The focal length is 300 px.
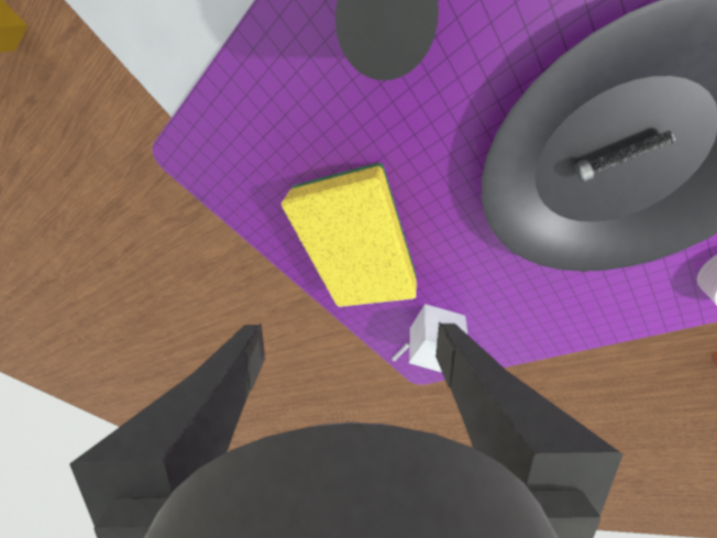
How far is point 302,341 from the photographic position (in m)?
1.666

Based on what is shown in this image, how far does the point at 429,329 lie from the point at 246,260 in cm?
116.3

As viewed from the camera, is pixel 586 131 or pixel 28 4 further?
pixel 28 4

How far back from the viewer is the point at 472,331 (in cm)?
31.7

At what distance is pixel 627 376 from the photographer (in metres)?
1.428

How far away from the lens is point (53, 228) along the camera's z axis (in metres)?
1.360

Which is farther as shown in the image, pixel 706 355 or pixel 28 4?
pixel 706 355

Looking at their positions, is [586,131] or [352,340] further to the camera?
[352,340]

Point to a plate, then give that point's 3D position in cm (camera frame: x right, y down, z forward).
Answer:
(617, 108), at (14.2, -8.8, 16.4)

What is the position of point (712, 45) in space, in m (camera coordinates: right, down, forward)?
(0.162, -0.103, 0.136)

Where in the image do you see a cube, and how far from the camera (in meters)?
(427, 335), 0.274 meters

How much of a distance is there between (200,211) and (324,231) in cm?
112.1

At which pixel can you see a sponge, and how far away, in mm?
(353,235), 222 mm

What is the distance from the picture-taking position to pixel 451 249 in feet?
0.820

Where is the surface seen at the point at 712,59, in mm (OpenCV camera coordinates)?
(168, -99, 141)

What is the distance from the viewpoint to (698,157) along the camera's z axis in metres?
0.174

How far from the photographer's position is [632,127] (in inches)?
6.64

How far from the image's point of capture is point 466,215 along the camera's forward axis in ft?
0.744

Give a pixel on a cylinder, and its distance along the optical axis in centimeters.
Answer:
(386, 17), 10.7 centimeters

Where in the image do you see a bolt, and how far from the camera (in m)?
[622, 154], 0.171 m

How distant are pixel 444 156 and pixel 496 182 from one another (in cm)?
3.7

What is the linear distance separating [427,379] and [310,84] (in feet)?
1.150
